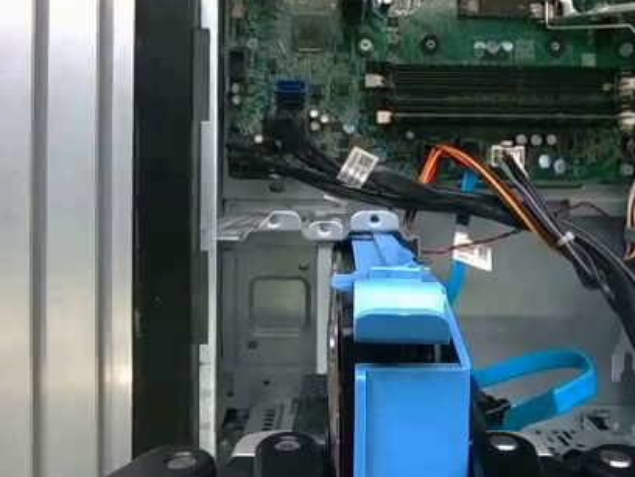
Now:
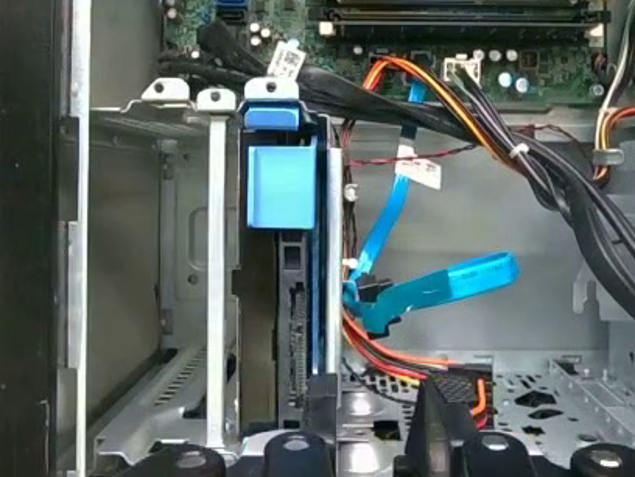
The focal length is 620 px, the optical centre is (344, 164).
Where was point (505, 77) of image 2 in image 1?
[544, 158]
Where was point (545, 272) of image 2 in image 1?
[577, 333]
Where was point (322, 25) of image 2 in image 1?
[379, 114]
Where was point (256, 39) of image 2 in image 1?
[315, 124]
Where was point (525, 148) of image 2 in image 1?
[571, 237]
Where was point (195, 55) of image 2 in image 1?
[258, 139]
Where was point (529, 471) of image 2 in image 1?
on the gripper
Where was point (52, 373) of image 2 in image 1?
out of view
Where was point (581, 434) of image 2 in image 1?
out of view
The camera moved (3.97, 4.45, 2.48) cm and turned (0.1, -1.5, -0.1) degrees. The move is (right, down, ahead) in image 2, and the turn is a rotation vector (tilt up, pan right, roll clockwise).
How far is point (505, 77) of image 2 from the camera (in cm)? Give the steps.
Match in image 1: (544, 158)
Lens distortion: small
With the camera's turn undone = (544, 158) rotated by (-0.1, 1.5, 0.1) degrees = (562, 159)
Parallax in y = 159 - 77 = 82 px
Pixels from centre = 159 - 164 = -5 px
Depth = (focal length * move down - pixels from centre * move ahead) / parallax = (620 * 4.45 - (-5) * 2.48) / 82 = (2759 - (-12.4)) / 82 = 2771.4 / 82 = 33.8 cm
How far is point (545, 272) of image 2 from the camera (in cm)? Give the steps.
Match in image 1: (577, 333)
Lens distortion: small
With the camera's turn undone = (577, 333) rotated by (-0.1, 1.5, 0.1) degrees = (596, 336)
Parallax in y = 336 - 272 = 64 px
Pixels from centre = 336 - 164 = 172 px
Depth = (focal length * move down - pixels from centre * move ahead) / parallax = (620 * 4.45 - 172 * 2.48) / 64 = (2759 - 426.56) / 64 = 2332.44 / 64 = 36.4 cm
